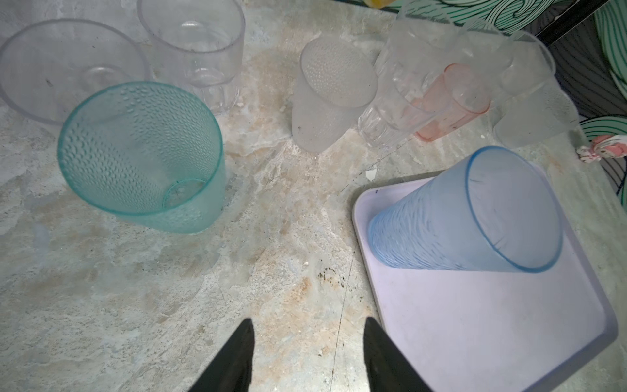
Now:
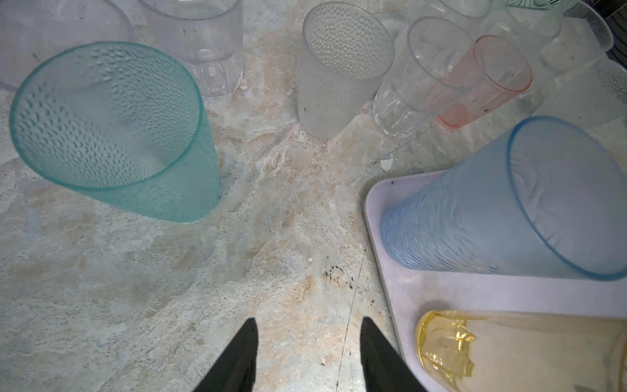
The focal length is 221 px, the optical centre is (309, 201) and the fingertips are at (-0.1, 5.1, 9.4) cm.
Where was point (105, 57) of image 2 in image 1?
[132, 94]
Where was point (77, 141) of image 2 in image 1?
[103, 166]
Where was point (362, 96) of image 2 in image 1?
[351, 120]
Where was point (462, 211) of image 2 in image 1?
[434, 221]
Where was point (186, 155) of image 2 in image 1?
[211, 182]
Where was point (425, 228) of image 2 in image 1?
[405, 234]
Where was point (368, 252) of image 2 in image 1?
[357, 254]
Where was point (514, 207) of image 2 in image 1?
[470, 220]
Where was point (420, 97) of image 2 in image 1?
[399, 116]
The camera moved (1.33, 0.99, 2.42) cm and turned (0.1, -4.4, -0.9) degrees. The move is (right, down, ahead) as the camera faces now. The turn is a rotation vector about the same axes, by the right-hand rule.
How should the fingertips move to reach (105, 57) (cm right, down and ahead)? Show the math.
Match in image 1: (132, 94)
Lens distortion: small
Without the rotation = (132, 94) rotated by (-0.1, 4.4, 0.9) degrees = (160, 98)
Parallax in x = 160 − 105 = 55 px
Pixels from centre = 160 − 309 = -149 px
Depth = (focal length × move right − pixels from centre × move ahead) ÷ parallax = (221 × 1.33 − (-149) × 2.42) ÷ 55 = (293.93 − (-360.58)) ÷ 55 = 654.51 ÷ 55 = 11.9 cm
Right of the camera ≈ -11.0 cm
Down from the camera ≈ -7.2 cm
Offset = (right, down, depth) − fingertips = (-11.0, -7.2, 11.9) − (-0.1, 5.1, 9.4) = (-10.9, -12.3, 2.5) cm
Would closing now pinch that exact spot? no
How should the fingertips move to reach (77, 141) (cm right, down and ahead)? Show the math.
Match in image 1: (103, 166)
Lens distortion: small
Without the rotation = (103, 166) rotated by (-0.1, 4.4, 0.9) degrees = (133, 166)
Parallax in x = 133 − 77 = 56 px
Pixels from centre = 133 − 309 = -176 px
Depth = (focal length × move right − pixels from centre × move ahead) ÷ parallax = (221 × 1.33 − (-176) × 2.42) ÷ 56 = (293.93 − (-425.92)) ÷ 56 = 719.85 ÷ 56 = 12.9 cm
Right of the camera ≈ -13.6 cm
Down from the camera ≈ -3.3 cm
Offset = (right, down, depth) − fingertips = (-13.6, -3.3, 12.9) − (-0.1, 5.1, 9.4) = (-13.5, -8.4, 3.5) cm
Would closing now pinch that exact spot? no
